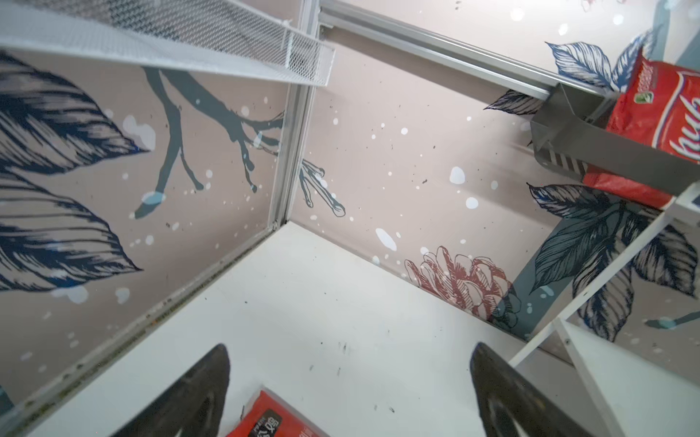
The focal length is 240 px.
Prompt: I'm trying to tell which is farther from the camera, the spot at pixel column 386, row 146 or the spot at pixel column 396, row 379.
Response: Looks like the spot at pixel column 386, row 146.

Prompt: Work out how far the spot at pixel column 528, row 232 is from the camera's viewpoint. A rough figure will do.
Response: The depth is 49 cm.

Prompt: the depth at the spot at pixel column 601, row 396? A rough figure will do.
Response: Depth: 25 cm.

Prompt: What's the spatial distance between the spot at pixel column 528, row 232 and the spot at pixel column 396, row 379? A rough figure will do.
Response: 36 cm

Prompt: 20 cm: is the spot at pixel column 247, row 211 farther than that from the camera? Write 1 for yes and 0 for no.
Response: 1

